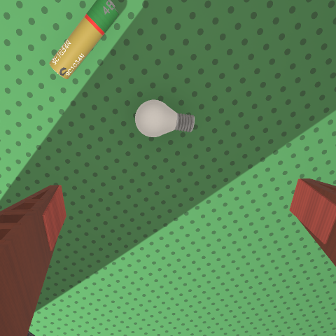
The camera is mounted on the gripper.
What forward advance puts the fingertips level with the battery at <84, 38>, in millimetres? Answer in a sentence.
Only counting the approach direction, the battery at <84, 38> is forward of the fingertip plane by 61 millimetres.

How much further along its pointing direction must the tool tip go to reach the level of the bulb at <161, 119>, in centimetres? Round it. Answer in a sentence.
The axial distance from the jaws to the bulb at <161, 119> is 5 centimetres.

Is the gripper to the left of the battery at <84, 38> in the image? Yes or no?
No

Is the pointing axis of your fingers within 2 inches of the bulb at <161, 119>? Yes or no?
Yes

